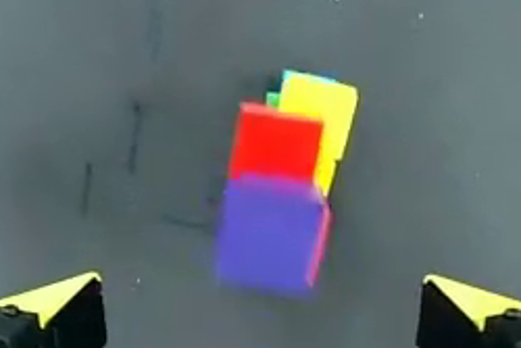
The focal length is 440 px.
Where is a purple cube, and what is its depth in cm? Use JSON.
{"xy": [274, 217], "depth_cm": 15.3}
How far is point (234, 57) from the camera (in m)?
0.272
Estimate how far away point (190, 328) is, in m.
0.283
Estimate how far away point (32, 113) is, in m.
0.288
